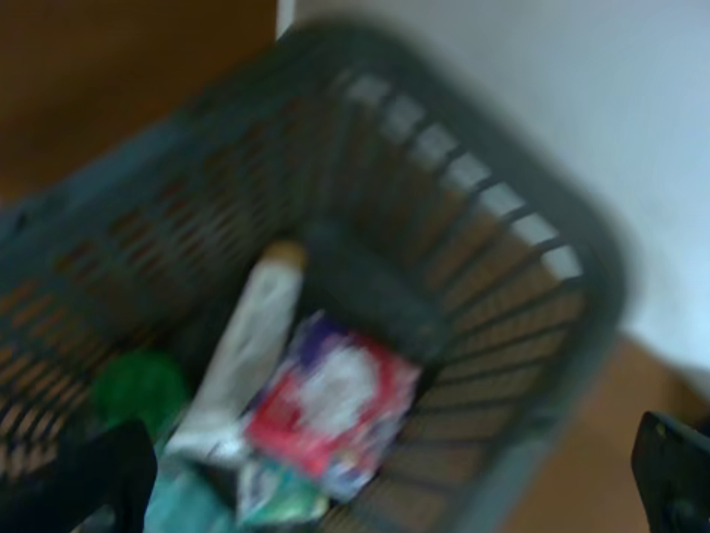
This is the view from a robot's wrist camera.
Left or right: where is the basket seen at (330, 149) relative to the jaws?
Left

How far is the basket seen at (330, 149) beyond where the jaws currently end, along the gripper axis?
393 mm

